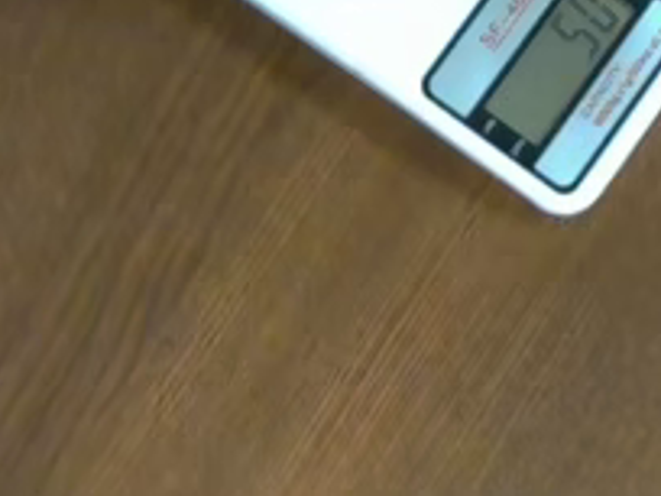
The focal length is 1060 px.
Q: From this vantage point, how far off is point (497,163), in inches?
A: Roughly 12.3 inches.
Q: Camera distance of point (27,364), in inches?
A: It's about 14.0 inches away.
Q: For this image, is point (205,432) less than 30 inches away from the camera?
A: yes
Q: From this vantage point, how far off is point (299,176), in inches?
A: Estimated at 13.5 inches.
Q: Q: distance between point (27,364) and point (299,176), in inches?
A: I get 4.0 inches.
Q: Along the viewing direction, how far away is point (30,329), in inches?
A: Approximately 14.0 inches.
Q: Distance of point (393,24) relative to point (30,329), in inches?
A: I get 5.9 inches.
